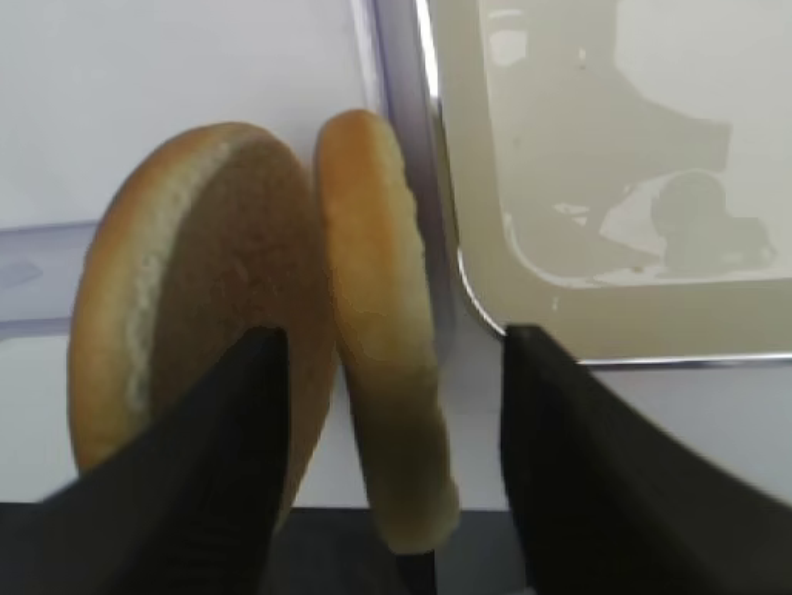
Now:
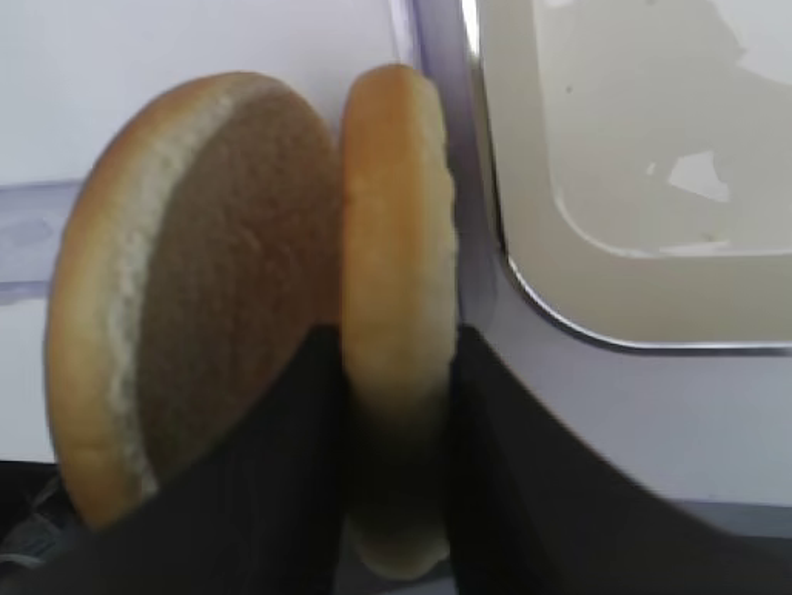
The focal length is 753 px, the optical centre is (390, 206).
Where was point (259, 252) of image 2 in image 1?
[249, 279]
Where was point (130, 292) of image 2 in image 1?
[146, 305]
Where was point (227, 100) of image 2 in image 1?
[225, 146]
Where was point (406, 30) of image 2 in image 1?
[375, 88]
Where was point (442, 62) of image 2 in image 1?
[407, 115]
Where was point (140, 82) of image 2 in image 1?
[132, 133]
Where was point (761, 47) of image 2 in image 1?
[677, 104]
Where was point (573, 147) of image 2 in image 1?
[522, 190]
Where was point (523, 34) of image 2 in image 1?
[477, 92]
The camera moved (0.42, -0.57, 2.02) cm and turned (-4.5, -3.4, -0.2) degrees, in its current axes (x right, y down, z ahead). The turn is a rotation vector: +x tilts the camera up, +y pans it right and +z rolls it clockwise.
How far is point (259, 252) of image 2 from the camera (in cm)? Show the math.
In image 1: (249, 279)
Lens distortion: small
Corrected for the turn = (249, 279) rotated by (4.5, 3.4, 0.2) degrees = (295, 219)
Disparity in x = 295 − 259 = 36 px
Pixels from centre = 295 − 390 = -95 px
Depth = (focal length × move right − pixels from centre × move ahead) ÷ disparity = (753 × 0.42 − (-95) × 2.02) ÷ 36 = (316.26 − (-191.9)) ÷ 36 = 508.16 ÷ 36 = 14.1 cm
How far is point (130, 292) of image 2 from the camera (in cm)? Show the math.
In image 1: (146, 305)
Lens distortion: small
Corrected for the turn = (146, 305) rotated by (4.5, 3.4, 0.2) degrees = (196, 243)
Disparity in x = 196 − 130 = 66 px
Pixels from centre = 196 − 390 = -194 px
Depth = (focal length × move right − pixels from centre × move ahead) ÷ disparity = (753 × 0.42 − (-194) × 2.02) ÷ 66 = (316.26 − (-391.88)) ÷ 66 = 708.14 ÷ 66 = 10.7 cm
